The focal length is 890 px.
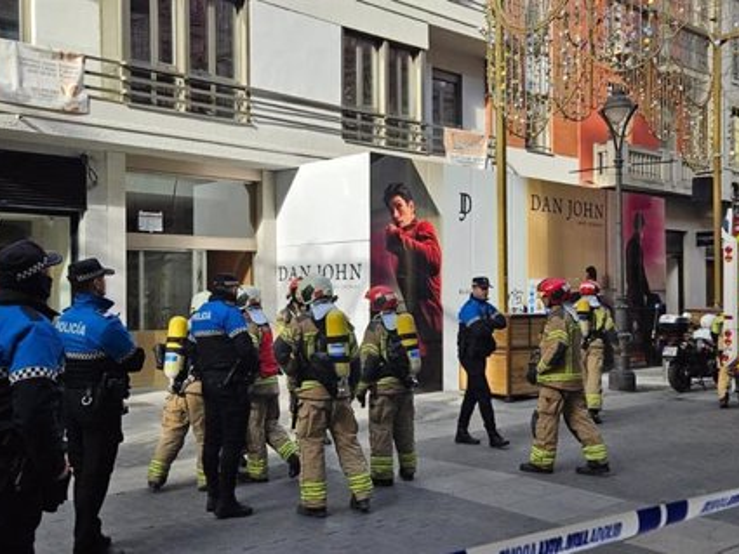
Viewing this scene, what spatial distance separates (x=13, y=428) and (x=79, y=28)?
999 cm

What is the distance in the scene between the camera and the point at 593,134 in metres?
21.9

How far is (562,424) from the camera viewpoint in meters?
10.8

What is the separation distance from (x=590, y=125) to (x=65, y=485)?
64.9 feet

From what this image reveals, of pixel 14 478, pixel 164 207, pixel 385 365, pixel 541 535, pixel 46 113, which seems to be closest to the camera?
pixel 14 478

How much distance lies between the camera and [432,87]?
18.2 meters

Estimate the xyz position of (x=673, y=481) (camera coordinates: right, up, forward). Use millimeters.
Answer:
(2644, -1786, 7863)

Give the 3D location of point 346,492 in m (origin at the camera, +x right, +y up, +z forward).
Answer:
(-0.19, -1.76, 7.25)

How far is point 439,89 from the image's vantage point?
60.6ft

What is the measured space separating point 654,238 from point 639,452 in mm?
10830

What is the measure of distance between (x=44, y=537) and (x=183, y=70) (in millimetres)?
8955

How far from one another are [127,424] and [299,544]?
5.61 metres

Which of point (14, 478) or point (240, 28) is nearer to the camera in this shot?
point (14, 478)

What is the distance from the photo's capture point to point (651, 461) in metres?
8.79

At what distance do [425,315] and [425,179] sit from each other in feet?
7.03

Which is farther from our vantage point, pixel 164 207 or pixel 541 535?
pixel 164 207

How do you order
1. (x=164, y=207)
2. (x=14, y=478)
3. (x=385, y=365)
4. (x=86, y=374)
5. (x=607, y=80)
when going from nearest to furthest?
(x=14, y=478) < (x=86, y=374) < (x=385, y=365) < (x=164, y=207) < (x=607, y=80)

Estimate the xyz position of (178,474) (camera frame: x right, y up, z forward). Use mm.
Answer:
(-1719, -1781, 7916)

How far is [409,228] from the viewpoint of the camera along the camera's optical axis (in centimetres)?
1389

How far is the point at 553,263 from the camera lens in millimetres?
16431

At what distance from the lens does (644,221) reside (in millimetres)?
18961

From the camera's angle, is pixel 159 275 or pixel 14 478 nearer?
pixel 14 478

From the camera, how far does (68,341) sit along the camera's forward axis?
541 cm
